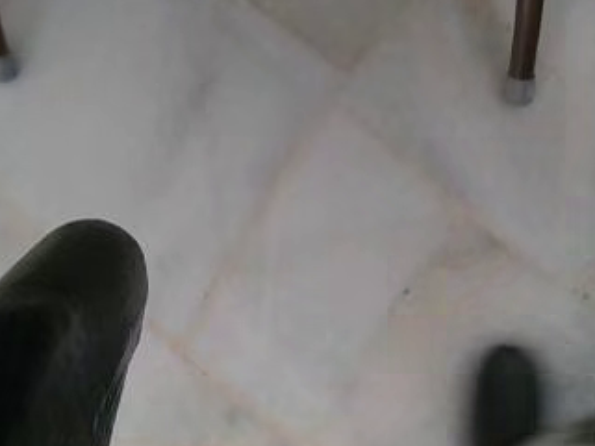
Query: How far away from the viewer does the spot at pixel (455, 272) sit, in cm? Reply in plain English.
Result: The z-distance from the camera to the spot at pixel (455, 272) is 63.5 cm.
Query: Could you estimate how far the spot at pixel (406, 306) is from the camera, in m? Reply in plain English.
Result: The spot at pixel (406, 306) appears at a camera distance of 0.638 m.
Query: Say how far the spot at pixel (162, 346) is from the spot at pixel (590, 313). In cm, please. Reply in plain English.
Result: Straight-line distance, the spot at pixel (162, 346) to the spot at pixel (590, 313): 36.5 cm.
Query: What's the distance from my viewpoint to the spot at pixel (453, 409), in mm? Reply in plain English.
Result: The spot at pixel (453, 409) sits 626 mm from the camera.
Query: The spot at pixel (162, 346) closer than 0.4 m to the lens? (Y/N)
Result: N.
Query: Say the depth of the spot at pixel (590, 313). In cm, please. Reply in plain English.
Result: The spot at pixel (590, 313) sits 61.8 cm from the camera.
